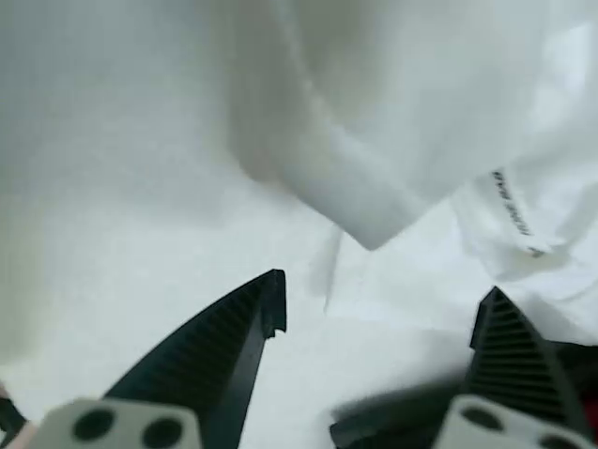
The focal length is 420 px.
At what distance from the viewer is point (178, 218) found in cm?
14.0

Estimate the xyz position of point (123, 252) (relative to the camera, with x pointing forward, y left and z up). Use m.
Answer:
(0.144, 0.059, -0.009)

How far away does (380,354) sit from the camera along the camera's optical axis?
167 millimetres

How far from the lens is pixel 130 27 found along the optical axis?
117 mm

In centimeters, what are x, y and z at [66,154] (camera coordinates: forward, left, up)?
(13.0, 7.0, 2.1)

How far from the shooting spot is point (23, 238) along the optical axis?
0.461ft

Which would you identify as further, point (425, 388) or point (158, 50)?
point (425, 388)

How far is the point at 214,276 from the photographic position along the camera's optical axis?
150 millimetres

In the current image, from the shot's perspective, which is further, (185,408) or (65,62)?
(65,62)

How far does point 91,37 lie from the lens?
11.7 cm

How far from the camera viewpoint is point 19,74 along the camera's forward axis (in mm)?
120

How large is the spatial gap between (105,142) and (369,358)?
122mm

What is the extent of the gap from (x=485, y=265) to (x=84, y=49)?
0.146 meters

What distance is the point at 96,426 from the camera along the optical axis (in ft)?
0.239

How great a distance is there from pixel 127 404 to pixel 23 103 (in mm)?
95

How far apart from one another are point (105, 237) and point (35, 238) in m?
0.022

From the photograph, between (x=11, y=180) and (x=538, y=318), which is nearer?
(x=11, y=180)

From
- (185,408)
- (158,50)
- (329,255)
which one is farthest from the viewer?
(329,255)

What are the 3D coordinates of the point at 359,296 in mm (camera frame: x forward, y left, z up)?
(156, -22, -27)

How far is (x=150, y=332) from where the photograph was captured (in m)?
0.158

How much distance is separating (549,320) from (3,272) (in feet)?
0.649

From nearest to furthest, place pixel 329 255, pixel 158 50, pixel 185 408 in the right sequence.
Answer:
pixel 185 408 < pixel 158 50 < pixel 329 255

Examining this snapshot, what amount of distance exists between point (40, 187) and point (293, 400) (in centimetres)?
12.2
